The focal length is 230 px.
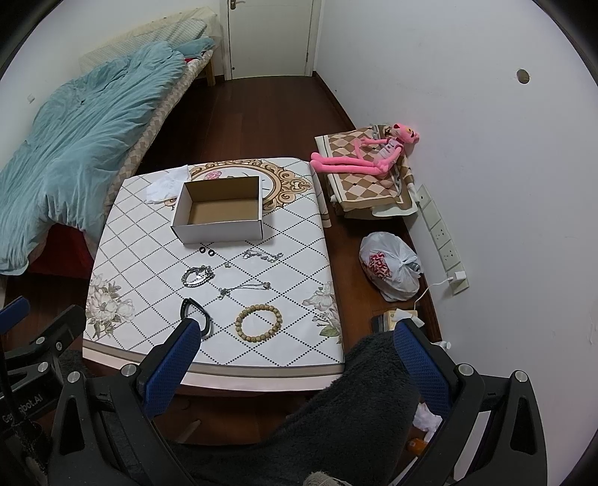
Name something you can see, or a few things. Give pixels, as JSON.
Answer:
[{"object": "black band", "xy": [196, 312]}]

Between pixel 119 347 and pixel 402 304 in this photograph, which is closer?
pixel 119 347

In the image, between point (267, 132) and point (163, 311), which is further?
point (267, 132)

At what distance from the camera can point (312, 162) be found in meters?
0.890

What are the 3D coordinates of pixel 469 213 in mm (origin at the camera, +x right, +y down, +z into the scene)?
(552, -132, 575)

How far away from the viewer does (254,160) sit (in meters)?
0.589

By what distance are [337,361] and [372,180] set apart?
2.507 ft

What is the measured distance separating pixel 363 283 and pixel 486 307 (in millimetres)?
510

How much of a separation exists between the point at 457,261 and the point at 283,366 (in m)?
0.668

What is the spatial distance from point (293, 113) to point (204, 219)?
1.435 m

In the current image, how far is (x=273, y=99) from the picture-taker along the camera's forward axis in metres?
1.622

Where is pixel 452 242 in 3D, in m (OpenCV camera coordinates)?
(0.548, -0.042, 0.676)

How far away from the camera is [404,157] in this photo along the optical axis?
86.3cm

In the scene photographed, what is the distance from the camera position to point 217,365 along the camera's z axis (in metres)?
0.356

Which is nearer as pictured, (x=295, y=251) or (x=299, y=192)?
(x=295, y=251)

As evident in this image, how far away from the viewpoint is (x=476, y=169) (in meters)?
0.507

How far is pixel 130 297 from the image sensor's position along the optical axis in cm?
39.2

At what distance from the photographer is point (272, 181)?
1.829 ft
